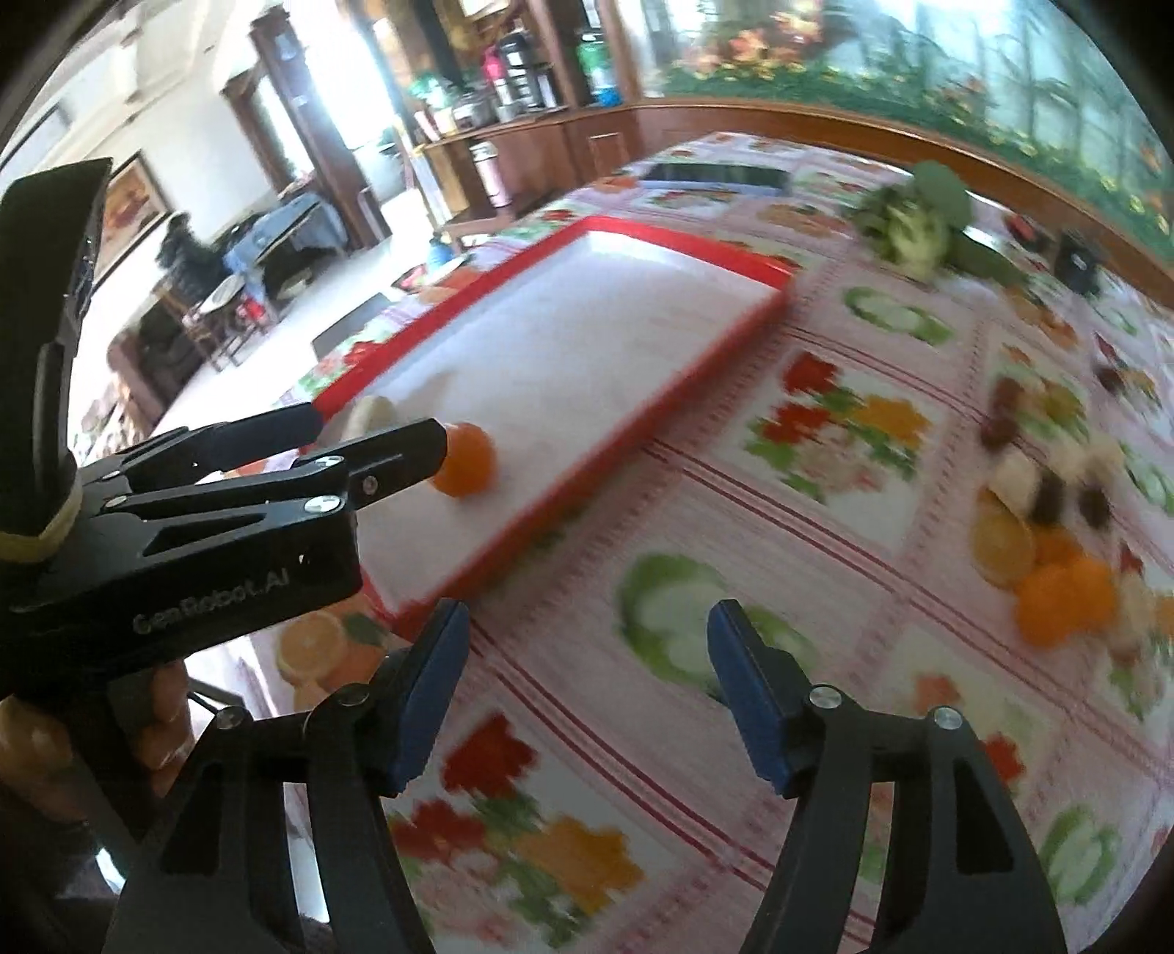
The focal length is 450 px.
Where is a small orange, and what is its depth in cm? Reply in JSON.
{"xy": [467, 472], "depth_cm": 20.6}
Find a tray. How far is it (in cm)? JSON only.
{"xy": [572, 346], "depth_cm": 27.6}
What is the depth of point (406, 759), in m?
0.068
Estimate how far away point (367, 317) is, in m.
1.021
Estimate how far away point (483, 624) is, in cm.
18.6
